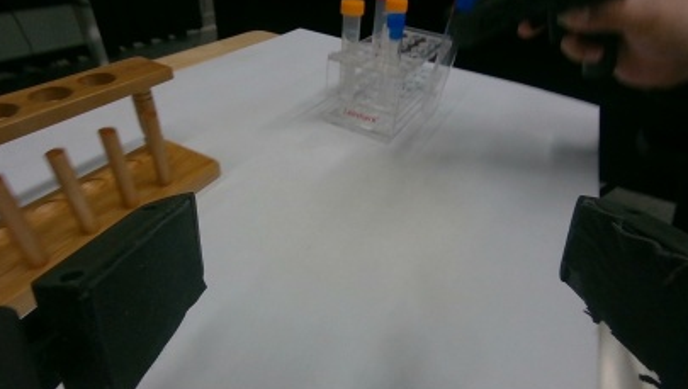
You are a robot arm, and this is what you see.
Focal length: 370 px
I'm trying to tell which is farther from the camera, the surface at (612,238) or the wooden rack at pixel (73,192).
wooden rack at pixel (73,192)

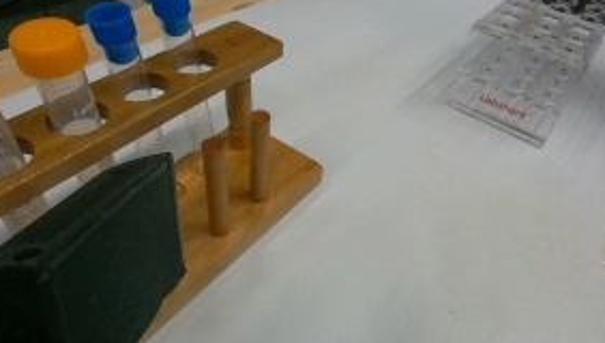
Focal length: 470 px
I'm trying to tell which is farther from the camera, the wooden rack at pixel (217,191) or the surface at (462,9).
surface at (462,9)

